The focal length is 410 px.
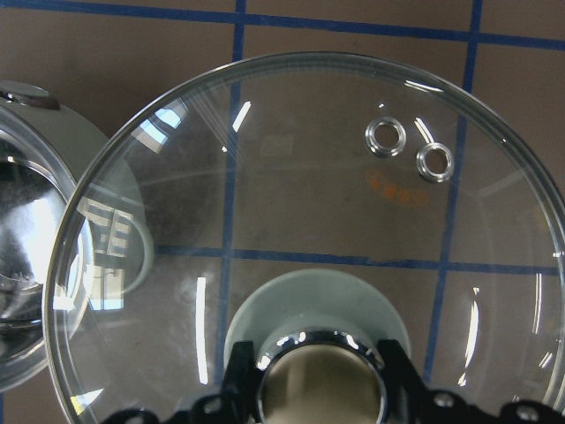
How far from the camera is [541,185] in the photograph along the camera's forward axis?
0.189m

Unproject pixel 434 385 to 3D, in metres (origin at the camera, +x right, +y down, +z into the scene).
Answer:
(0.095, 0.114, 0.264)

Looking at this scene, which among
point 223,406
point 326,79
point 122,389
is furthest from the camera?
point 122,389

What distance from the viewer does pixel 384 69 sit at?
18.1 centimetres

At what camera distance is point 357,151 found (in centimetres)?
20.9

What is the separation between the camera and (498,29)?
41.4cm

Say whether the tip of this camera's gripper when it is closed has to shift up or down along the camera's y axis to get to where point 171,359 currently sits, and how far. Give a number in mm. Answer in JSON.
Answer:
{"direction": "down", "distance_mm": 21}

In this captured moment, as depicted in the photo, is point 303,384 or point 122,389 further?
point 122,389

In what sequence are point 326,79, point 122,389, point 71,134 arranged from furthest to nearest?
point 71,134, point 122,389, point 326,79

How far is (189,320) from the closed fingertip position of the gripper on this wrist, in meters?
0.093

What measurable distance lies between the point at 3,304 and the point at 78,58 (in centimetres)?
24.6

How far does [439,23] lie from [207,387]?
0.394m

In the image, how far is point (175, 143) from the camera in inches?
7.87

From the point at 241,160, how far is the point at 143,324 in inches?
4.00

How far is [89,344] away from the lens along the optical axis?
0.202 meters

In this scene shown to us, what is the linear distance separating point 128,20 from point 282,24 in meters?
0.151

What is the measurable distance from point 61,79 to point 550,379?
46.5 centimetres

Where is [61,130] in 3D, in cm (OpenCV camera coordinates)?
(-17.5, -6.1, 31.5)

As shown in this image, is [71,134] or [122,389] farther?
[71,134]

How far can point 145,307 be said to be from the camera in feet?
0.713

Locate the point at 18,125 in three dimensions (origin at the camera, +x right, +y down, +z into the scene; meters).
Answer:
(-0.190, -0.059, 0.286)

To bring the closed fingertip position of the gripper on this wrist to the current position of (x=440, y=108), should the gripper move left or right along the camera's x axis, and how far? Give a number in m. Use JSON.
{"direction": "right", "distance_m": 0.059}

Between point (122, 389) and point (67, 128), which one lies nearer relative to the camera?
point (122, 389)

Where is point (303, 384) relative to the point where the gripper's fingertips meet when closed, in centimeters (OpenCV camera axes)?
(-0.6, -0.6, -3.3)

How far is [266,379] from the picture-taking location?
0.418 feet

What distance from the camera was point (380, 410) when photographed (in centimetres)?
12.7

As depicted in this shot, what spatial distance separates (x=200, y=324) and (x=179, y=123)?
111 millimetres
